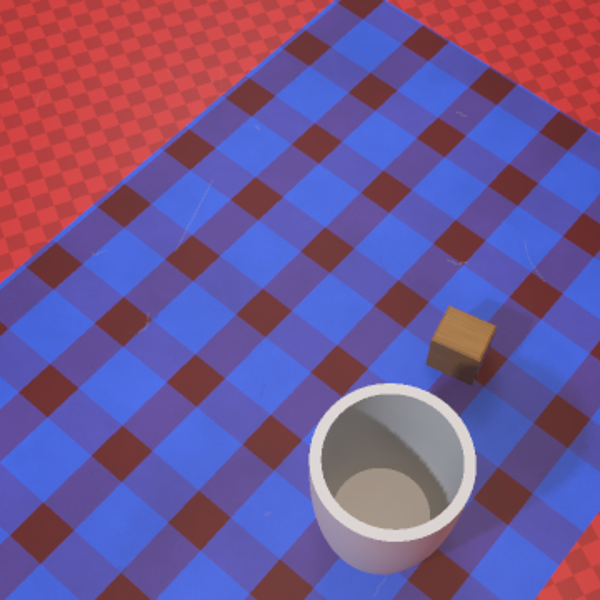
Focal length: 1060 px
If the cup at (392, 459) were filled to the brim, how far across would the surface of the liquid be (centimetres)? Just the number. 5.1
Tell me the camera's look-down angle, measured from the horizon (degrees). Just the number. 61
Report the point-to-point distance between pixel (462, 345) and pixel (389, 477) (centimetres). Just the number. 6.3
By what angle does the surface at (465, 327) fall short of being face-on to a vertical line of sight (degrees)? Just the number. 0
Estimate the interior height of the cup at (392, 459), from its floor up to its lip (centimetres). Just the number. 6.2
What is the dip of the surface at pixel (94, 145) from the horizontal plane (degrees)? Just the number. 0
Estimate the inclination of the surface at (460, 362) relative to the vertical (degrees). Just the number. 1
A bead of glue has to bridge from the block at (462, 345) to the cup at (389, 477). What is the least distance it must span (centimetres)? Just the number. 4.3
